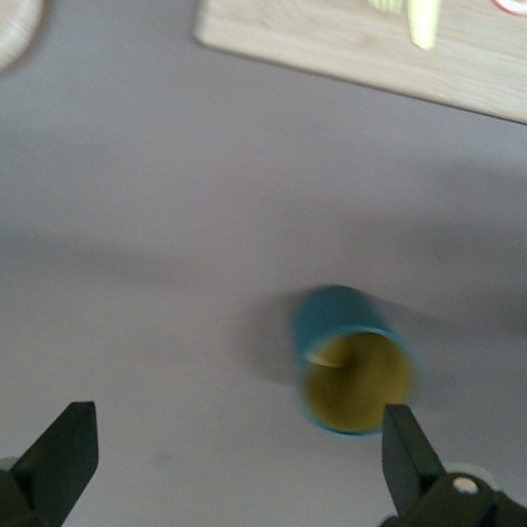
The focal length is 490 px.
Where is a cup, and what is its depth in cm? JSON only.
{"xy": [353, 361], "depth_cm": 40.6}
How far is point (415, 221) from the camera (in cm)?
39.9
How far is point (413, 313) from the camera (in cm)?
41.7
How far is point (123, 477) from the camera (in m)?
0.450
